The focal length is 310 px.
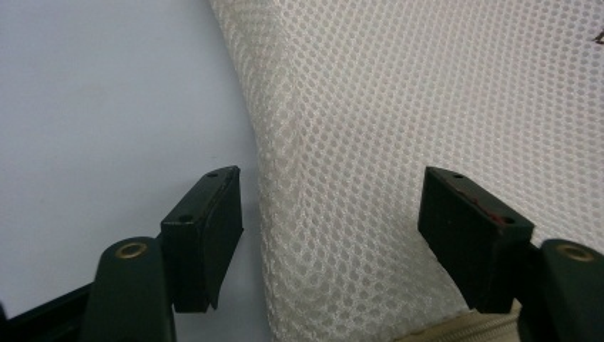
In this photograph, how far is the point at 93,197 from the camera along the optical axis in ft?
0.371

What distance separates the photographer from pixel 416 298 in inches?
3.61

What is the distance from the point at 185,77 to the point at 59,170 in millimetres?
61

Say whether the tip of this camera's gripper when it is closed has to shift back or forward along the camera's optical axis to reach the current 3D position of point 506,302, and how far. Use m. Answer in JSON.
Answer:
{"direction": "back", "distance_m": 0.043}

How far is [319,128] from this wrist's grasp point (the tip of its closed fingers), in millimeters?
24

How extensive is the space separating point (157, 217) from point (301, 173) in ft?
0.182

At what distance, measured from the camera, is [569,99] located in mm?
152

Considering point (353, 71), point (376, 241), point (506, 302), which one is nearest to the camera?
point (506, 302)

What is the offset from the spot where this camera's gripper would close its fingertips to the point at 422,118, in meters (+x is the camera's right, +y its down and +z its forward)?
(0.042, -0.030, 0.019)

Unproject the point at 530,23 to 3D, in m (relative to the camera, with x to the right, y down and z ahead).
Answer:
(0.124, -0.080, 0.167)

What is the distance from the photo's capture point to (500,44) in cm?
16.4

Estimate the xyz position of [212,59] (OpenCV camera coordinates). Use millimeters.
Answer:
(-41, -52, 142)

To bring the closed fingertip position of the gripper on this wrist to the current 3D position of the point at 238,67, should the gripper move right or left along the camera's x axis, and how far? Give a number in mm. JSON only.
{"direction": "left", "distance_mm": 33}

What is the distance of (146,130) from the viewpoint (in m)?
0.125

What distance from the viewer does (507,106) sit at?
0.152m

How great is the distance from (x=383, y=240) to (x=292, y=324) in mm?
38

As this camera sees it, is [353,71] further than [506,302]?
Yes

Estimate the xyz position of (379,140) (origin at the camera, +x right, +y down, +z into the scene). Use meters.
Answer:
(0.030, -0.012, 0.121)

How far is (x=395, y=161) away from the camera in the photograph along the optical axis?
0.386ft

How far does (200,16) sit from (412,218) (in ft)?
0.446

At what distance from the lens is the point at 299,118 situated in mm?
119

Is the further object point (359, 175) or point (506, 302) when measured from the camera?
point (359, 175)

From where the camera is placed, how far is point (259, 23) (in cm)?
10.6

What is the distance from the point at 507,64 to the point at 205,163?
0.160m

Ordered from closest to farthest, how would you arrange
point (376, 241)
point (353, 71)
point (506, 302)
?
point (506, 302) → point (376, 241) → point (353, 71)

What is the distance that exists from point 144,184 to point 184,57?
0.062 meters

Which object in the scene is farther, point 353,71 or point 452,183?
point 353,71
